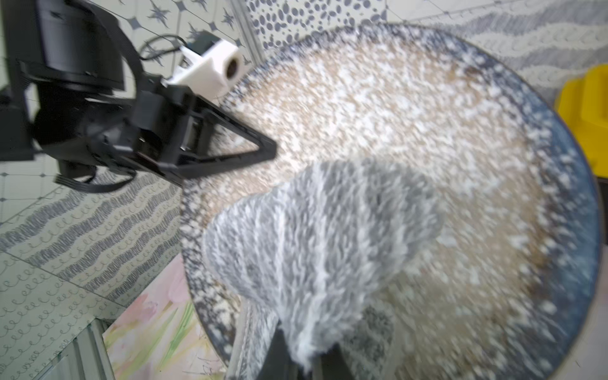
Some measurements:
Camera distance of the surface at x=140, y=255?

Its depth is about 53.3 cm.

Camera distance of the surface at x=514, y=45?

Its depth is about 34.9 cm.

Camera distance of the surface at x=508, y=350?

Its depth is about 11.1 cm.

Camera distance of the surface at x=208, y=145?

Its depth is about 18.6 cm.

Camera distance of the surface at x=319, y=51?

Its depth is about 19.7 cm.

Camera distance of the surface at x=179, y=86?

Its depth is about 17.1 cm.

